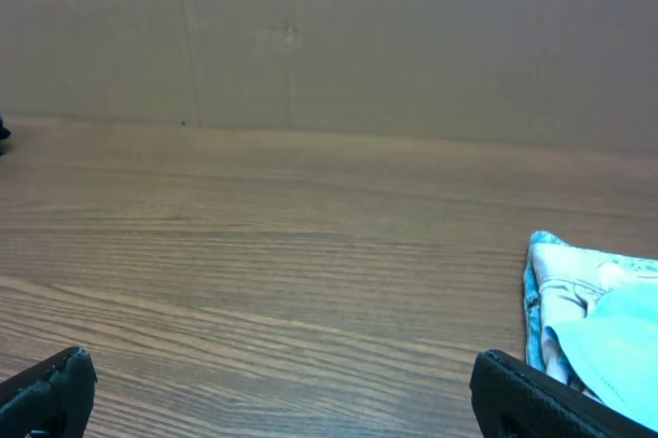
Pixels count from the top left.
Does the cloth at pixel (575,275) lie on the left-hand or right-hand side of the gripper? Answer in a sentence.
From the hand's current position, the cloth at pixel (575,275) is to the right.

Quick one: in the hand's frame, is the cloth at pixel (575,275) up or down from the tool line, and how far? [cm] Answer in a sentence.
In gripper coordinates, the vertical correction needed to align with the cloth at pixel (575,275) is 9.0 cm down.

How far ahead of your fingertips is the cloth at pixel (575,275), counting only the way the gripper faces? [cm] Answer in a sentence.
The approach depth from the fingertips to the cloth at pixel (575,275) is about 18.6 cm.

